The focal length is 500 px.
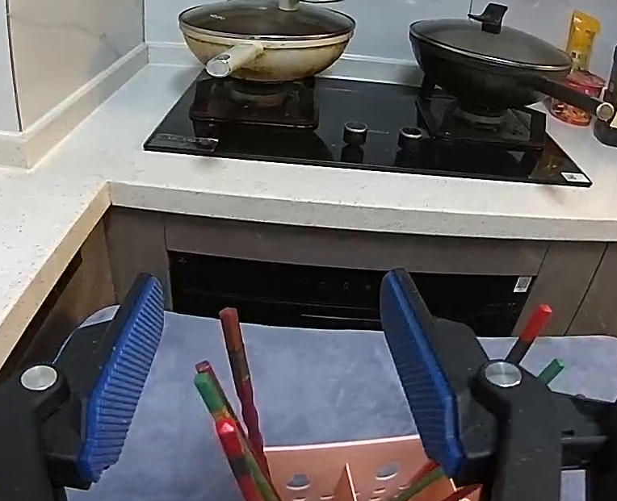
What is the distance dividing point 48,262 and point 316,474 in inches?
15.20

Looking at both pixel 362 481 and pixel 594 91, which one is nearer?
pixel 362 481

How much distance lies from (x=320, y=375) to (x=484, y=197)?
1.260 ft

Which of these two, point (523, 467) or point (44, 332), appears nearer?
point (523, 467)

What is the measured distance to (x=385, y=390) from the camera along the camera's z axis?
493 mm

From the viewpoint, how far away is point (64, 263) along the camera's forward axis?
552mm

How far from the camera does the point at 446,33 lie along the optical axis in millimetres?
790

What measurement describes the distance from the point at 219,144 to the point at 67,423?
73.2 centimetres

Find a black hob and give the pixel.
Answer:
(365,135)

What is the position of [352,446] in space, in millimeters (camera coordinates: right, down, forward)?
(28, 120, 285)

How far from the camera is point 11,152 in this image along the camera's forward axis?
637 mm

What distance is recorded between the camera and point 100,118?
32.64 inches

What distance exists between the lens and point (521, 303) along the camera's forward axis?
0.804m

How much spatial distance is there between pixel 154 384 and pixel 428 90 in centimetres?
80.8

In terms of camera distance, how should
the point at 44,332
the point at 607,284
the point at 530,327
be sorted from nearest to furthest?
the point at 530,327 < the point at 44,332 < the point at 607,284

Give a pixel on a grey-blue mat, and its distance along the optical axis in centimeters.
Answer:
[333,377], 50.4 centimeters

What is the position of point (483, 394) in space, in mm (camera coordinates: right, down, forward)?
(28, 24, 76)

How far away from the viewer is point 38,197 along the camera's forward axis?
1.972 feet

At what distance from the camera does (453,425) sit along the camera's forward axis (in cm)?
7.3
